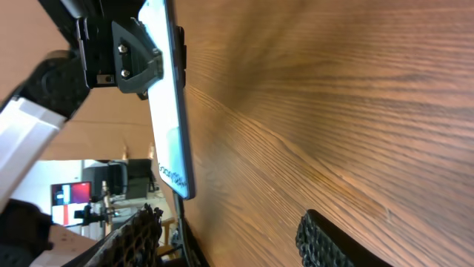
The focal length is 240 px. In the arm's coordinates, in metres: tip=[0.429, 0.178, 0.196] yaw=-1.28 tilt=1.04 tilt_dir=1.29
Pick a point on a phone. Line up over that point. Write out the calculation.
Phone: at (168, 128)
Going straight down, the gripper lands at: (426, 181)
Offset right in the image: about -0.105 m
Offset up in the image: about 0.043 m
Image right, in the arm's axes = (cos(yaw), sin(yaw)) = (cos(-1.28), sin(-1.28)) = (0.287, -0.958)
Image up, in the arm's axes = (-sin(yaw), cos(yaw)) = (0.958, 0.287)
Move = offset right * image right + offset up * image up = -0.105 * (0.287, -0.958) + 0.043 * (0.958, 0.287) = (0.011, 0.113) m
New position = tip + move = (0.429, 0.178) + (0.011, 0.113) = (0.440, 0.291) m
Length of the move = sqrt(0.011^2 + 0.113^2) = 0.114 m
Lined up before moving (within 0.02 m)? 0.114 >= 0.02, so no
